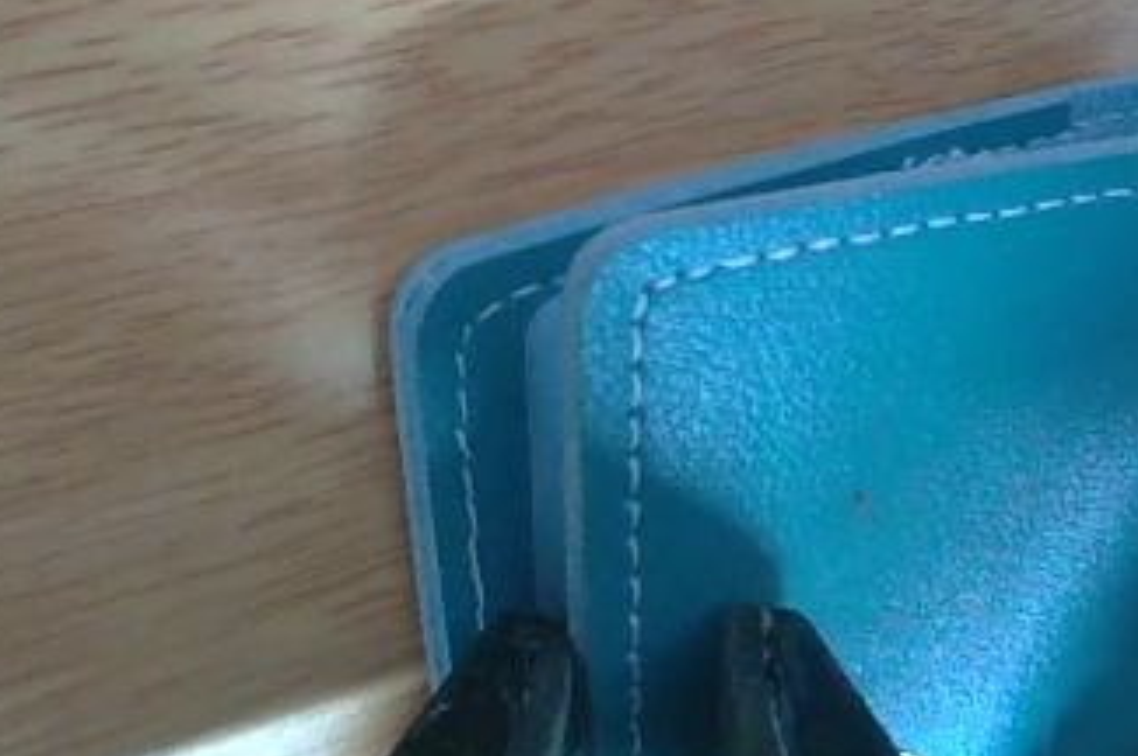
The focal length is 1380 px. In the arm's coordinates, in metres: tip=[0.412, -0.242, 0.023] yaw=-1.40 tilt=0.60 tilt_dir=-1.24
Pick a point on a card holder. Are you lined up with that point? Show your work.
Card holder: at (954, 383)
Spot straight below the gripper: (645, 685)
Error right in the image: about 0.022 m
Error up in the image: about 0.020 m
Image right, in the arm's axes = (cos(yaw), sin(yaw)) = (cos(-1.40), sin(-1.40)) = (0.170, -0.985)
Image up, in the arm's axes = (-sin(yaw), cos(yaw)) = (0.985, 0.170)
Move = error right * image right + error up * image up = 0.022 * (0.170, -0.985) + 0.020 * (0.985, 0.170) = (0.023, -0.018) m
Goal = tip + move = (0.412, -0.242) + (0.023, -0.018) = (0.435, -0.260) m
Length of the move = sqrt(0.023^2 + (-0.018)^2) = 0.029 m
Lined up (within 0.02 m)? 0.029 >= 0.02, so no
